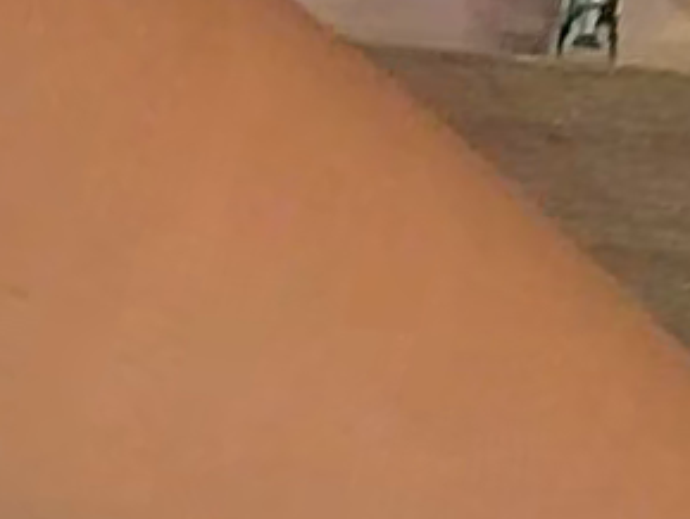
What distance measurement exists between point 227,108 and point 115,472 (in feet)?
0.144

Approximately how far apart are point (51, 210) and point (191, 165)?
0.017 meters

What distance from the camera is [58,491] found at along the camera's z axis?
0.178 m

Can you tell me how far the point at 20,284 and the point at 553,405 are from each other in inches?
2.57

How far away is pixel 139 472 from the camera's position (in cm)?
17.6

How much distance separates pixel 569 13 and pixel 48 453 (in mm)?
232

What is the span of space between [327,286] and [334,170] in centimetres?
1.4

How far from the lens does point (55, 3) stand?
16.1 centimetres

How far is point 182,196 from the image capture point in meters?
0.169

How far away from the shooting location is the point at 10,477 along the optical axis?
0.177 metres

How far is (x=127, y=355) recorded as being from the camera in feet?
0.557

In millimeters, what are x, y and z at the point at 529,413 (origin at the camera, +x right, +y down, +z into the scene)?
(22, 18, 183)

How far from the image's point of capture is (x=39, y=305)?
16.6 centimetres

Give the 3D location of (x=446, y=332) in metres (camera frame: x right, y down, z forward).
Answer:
(0.012, 0.009, 0.181)

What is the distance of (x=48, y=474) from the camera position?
17.6 centimetres

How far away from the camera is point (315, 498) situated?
17.9 cm

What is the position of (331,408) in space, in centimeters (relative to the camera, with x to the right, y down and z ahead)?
(-0.2, 1.7, 17.7)

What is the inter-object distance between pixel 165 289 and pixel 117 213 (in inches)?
0.40
